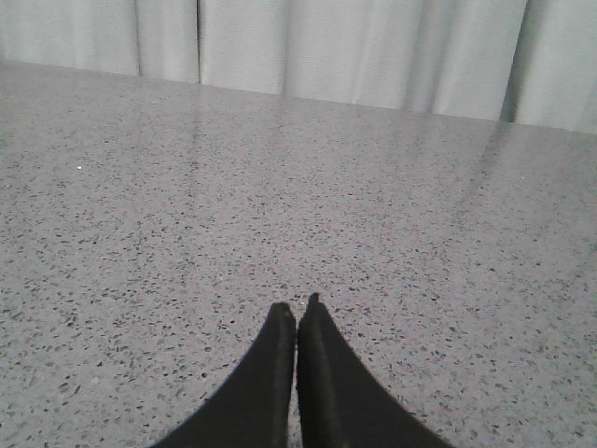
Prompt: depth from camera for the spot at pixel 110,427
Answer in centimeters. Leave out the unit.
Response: 16.3

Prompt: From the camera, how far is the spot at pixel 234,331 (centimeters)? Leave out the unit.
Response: 21.0

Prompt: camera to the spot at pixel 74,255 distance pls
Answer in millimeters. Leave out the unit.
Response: 244

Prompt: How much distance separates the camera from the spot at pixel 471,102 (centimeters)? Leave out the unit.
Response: 59.1

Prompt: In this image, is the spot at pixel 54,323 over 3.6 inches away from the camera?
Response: Yes.

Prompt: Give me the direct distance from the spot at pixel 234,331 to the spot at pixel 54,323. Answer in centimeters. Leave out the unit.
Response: 7.7

